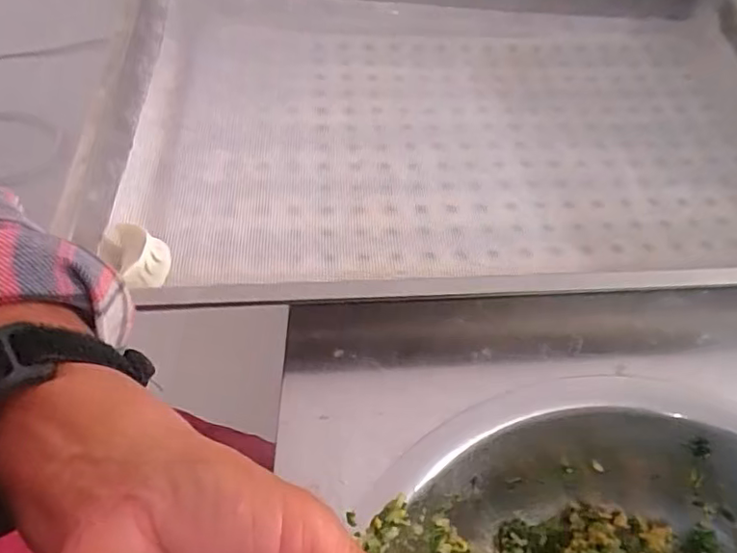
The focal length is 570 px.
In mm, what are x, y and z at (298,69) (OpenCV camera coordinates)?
(-63, -188, 543)

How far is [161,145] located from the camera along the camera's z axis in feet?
1.566

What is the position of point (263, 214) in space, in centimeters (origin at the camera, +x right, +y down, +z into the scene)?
(-7.6, -4.5, 43.2)

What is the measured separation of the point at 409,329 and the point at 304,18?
0.351 m

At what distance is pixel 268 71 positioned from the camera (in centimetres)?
53.9

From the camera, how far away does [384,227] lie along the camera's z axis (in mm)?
430

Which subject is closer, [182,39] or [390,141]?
[390,141]

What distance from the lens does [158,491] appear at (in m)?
0.163

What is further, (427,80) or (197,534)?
(427,80)

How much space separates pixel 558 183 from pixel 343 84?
0.213 meters

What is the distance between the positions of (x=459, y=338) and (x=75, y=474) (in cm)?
27.2

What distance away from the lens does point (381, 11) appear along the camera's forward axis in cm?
58.6

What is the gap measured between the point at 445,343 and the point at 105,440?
260 millimetres

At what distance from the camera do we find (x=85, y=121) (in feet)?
1.370

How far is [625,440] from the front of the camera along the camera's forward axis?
270 mm

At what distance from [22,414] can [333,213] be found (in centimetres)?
27.9

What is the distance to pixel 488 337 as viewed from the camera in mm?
396

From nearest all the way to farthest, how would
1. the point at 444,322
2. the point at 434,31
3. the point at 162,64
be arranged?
the point at 444,322 → the point at 162,64 → the point at 434,31

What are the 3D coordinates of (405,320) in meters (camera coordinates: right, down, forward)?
(0.026, 0.031, 0.398)

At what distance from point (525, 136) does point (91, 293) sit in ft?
1.267

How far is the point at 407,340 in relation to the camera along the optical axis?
15.88 inches

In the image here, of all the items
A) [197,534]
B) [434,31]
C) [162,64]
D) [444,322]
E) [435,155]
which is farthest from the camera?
[434,31]

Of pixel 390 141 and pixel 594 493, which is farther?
pixel 390 141
